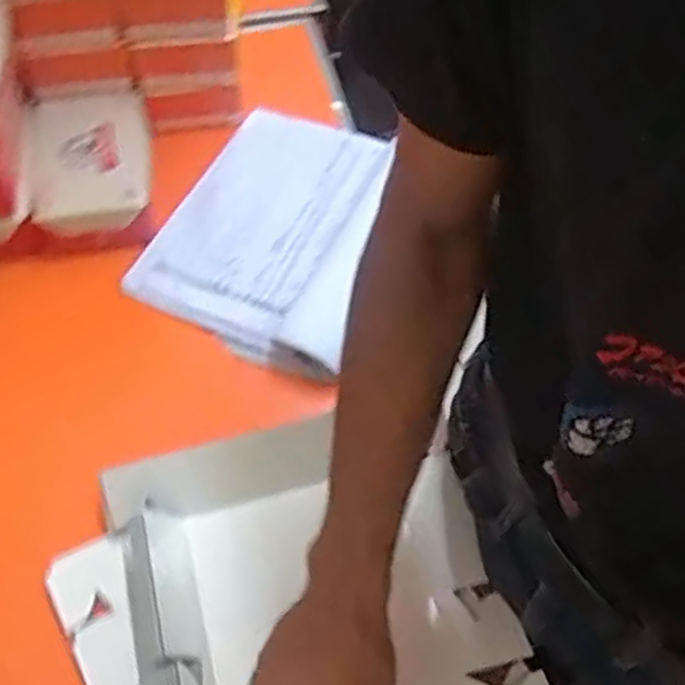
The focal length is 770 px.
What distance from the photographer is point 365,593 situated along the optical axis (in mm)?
468

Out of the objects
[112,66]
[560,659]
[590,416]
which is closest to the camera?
[590,416]

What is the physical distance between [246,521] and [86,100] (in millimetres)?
515

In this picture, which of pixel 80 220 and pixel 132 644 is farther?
pixel 80 220

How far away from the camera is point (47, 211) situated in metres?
0.749

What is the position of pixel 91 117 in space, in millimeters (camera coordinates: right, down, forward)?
(-279, -250, 823)

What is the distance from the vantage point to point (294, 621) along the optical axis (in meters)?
0.495

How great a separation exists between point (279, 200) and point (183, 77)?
183 mm

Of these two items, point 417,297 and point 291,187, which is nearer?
point 417,297

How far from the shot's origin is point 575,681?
55.5 cm

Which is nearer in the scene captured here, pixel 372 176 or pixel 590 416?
pixel 590 416

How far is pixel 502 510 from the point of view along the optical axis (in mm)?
540

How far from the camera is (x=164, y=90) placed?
861 mm

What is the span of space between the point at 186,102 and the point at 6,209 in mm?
256

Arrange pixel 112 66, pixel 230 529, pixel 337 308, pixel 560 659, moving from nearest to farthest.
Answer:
pixel 560 659 → pixel 230 529 → pixel 337 308 → pixel 112 66

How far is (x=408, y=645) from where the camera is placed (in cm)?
59.2

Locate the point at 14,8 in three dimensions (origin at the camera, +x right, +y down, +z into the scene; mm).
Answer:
(-328, -334, 730)

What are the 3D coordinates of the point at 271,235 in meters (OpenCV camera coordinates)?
(-0.076, -0.115, 0.811)

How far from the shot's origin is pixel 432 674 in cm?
58.1

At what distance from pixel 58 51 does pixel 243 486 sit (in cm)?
50.4

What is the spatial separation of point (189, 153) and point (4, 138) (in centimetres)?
27.1

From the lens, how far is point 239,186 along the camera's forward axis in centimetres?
85.5

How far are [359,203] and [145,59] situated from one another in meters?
0.287
